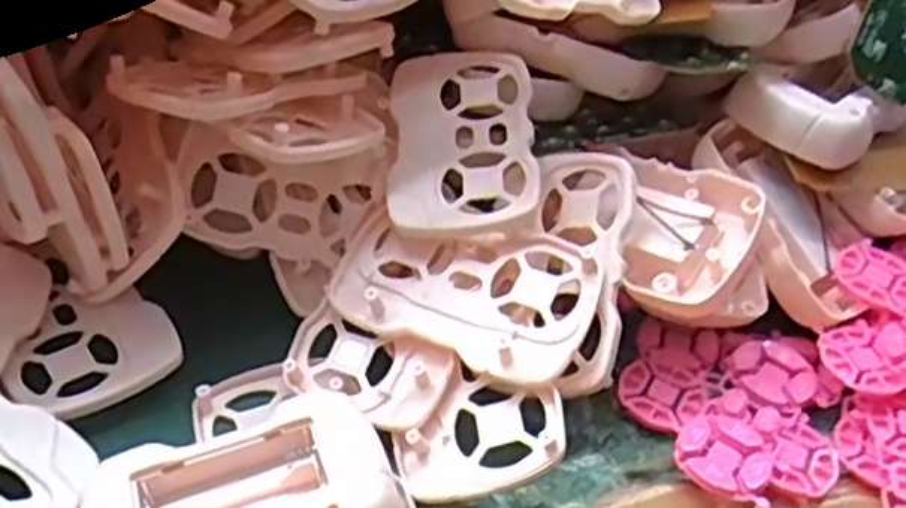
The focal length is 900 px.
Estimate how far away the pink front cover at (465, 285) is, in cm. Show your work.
Edges: (349, 241), (588, 332)
Physical size ≈ 8.8 cm
Size in the image = √((588 − 349)² + (332 − 241)²) = 256 px
Depth = focal length × physical size / size in the image = 900 × 8.8 / 256 = 30.9 cm
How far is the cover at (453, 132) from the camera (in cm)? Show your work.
Edges: (460, 51), (460, 234)
Physical size ≈ 6.8 cm
Size in the image = 234 − 51 = 183 px
Depth = focal length × physical size / size in the image = 900 × 6.8 / 183 = 33.4 cm
